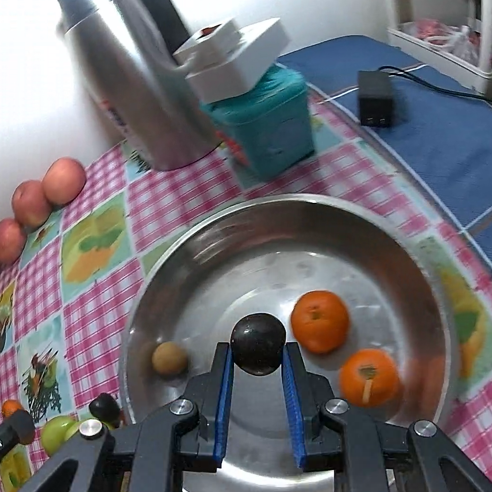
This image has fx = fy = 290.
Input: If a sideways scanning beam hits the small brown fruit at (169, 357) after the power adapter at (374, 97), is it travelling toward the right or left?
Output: left
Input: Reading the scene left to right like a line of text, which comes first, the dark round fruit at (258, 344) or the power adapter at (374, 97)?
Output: the dark round fruit
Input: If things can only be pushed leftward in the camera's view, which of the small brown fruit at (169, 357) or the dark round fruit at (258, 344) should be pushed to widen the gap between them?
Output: the small brown fruit
